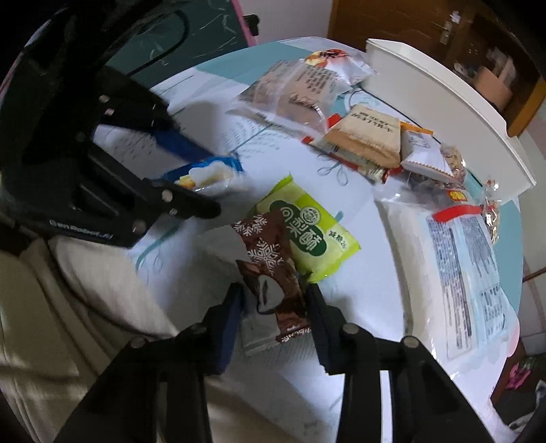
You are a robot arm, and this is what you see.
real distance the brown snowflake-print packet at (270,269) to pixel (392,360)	7.6 centimeters
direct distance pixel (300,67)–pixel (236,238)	19.4 centimeters
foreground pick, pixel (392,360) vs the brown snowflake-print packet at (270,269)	pixel (392,360)
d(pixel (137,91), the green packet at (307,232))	15.9 centimeters
